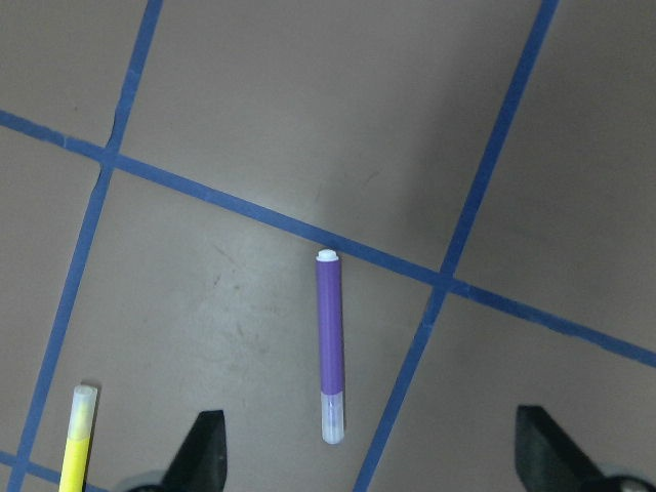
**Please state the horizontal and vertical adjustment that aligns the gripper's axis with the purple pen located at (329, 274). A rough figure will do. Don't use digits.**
Left one centimetre, up two centimetres.

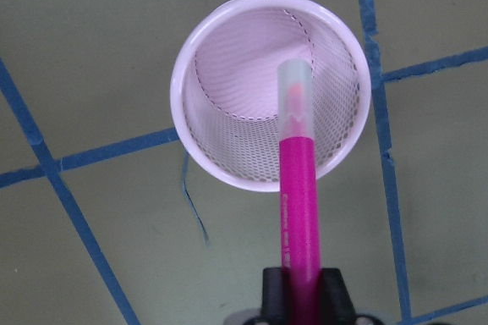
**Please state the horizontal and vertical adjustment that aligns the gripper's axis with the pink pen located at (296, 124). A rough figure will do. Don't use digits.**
Left zero centimetres, up seven centimetres.

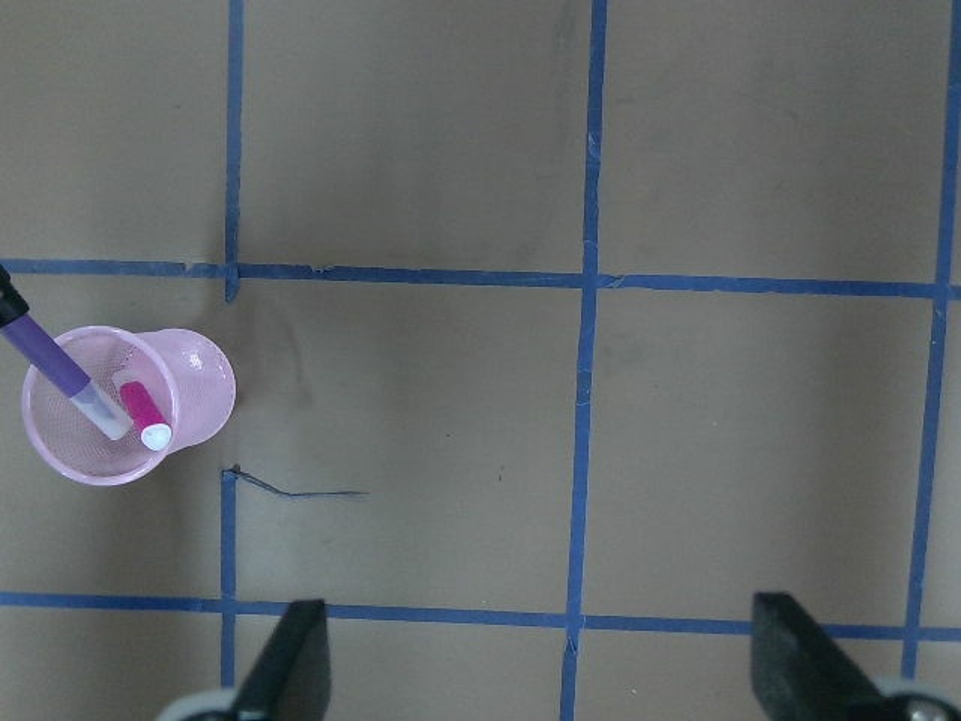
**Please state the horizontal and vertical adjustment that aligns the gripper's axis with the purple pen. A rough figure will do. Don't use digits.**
Left twenty-four centimetres, up five centimetres.

